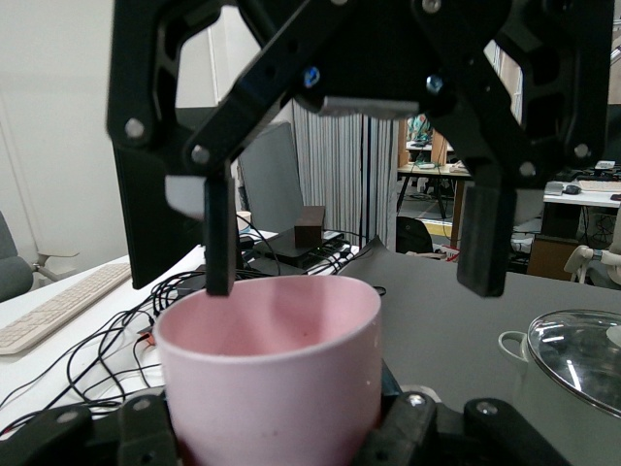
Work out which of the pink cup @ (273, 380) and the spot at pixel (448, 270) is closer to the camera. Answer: The pink cup @ (273, 380).
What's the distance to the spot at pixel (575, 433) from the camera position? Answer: About 43.2 centimetres.
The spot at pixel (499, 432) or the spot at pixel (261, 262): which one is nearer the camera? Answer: The spot at pixel (499, 432).
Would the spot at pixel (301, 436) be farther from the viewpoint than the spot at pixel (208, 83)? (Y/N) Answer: N.
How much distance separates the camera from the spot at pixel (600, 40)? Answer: About 12.4 centimetres.
